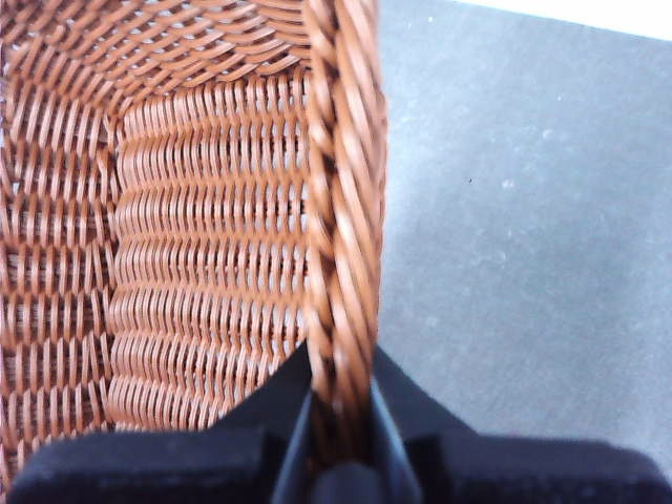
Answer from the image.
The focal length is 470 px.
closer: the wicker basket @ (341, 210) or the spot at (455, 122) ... the wicker basket @ (341, 210)
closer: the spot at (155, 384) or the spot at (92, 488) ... the spot at (92, 488)
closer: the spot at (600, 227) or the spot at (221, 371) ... the spot at (221, 371)
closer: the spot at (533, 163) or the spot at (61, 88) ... the spot at (61, 88)
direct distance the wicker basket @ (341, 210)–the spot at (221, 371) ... 113 millimetres
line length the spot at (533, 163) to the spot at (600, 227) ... 100 millimetres
